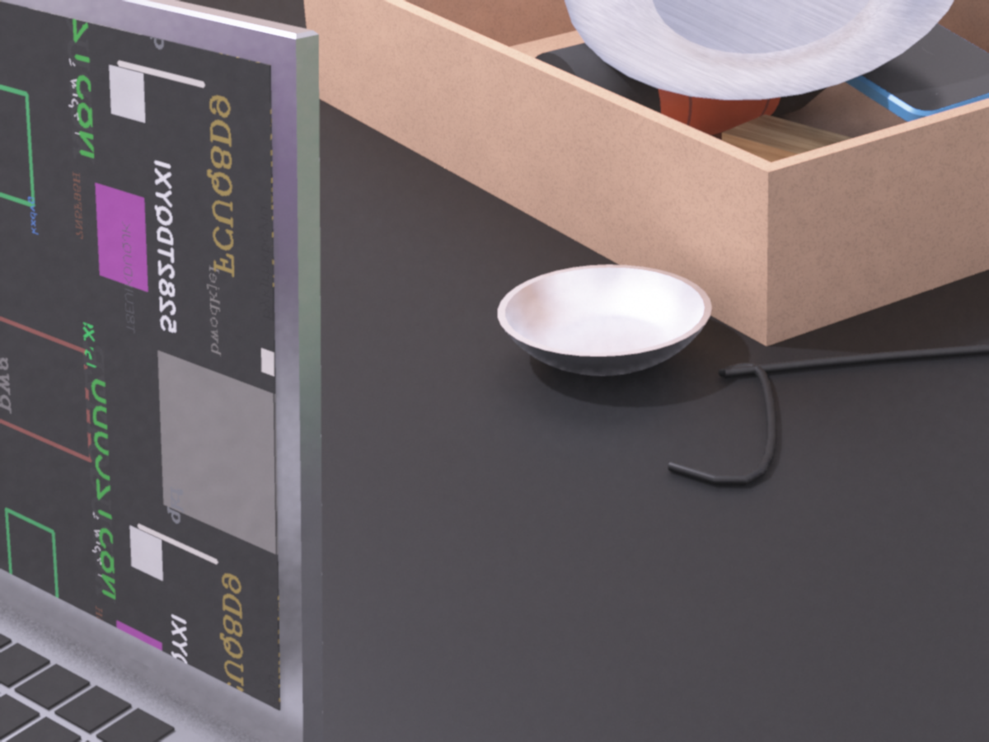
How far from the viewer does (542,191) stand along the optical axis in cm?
92.8

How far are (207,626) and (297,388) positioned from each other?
0.307ft

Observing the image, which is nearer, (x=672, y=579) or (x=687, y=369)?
(x=672, y=579)

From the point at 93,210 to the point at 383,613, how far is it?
0.553ft

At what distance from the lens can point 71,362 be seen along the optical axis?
0.592 meters

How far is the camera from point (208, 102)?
0.522m

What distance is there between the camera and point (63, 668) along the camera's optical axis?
1.998 feet

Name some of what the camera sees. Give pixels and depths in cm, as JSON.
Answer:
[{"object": "bowl", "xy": [604, 317], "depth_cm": 82.9}]

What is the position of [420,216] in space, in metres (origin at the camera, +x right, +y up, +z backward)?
(-0.035, 0.073, -0.950)

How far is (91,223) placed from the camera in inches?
22.37

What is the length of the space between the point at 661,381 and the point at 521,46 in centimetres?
42.8

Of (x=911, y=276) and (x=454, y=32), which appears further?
(x=454, y=32)

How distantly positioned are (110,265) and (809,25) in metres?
0.487

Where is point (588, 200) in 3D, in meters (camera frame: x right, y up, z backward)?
(0.042, 0.076, -0.895)

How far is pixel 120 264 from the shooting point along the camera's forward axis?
564 mm

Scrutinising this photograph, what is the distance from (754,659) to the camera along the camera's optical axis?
0.616m

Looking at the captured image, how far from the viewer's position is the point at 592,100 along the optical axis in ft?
2.850

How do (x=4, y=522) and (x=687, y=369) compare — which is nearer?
(x=4, y=522)
